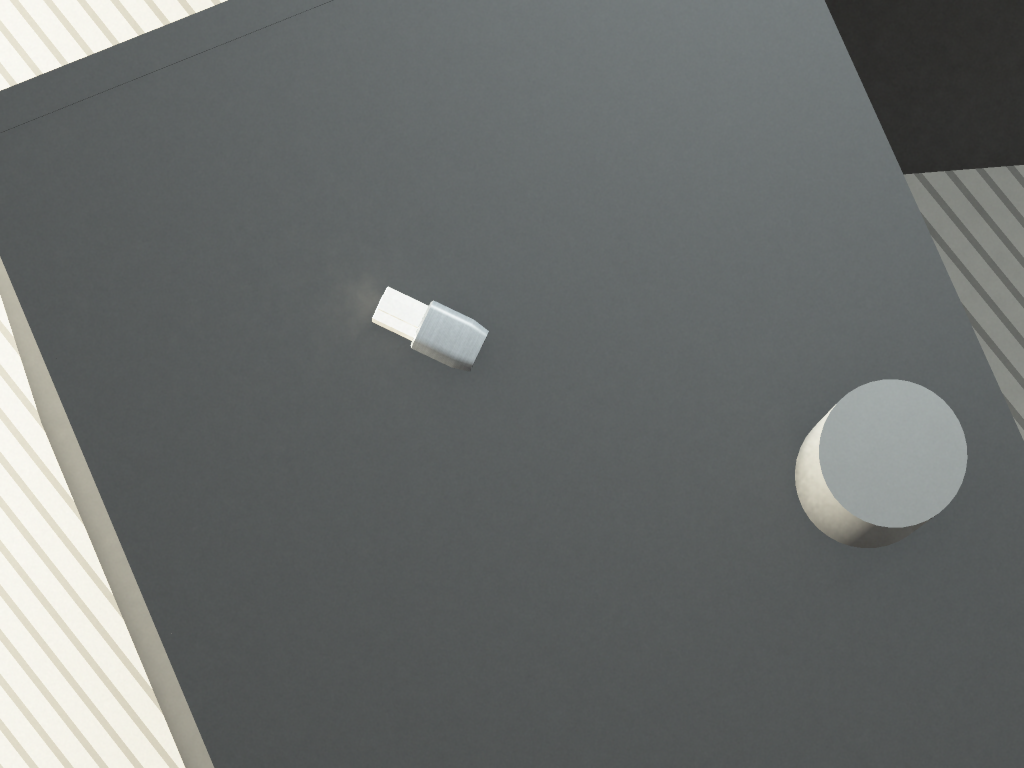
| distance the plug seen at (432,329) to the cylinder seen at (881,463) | 0.15 m |
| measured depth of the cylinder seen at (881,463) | 1.21 m |
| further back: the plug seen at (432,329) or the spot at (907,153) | the spot at (907,153) |
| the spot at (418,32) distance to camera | 1.27 m |
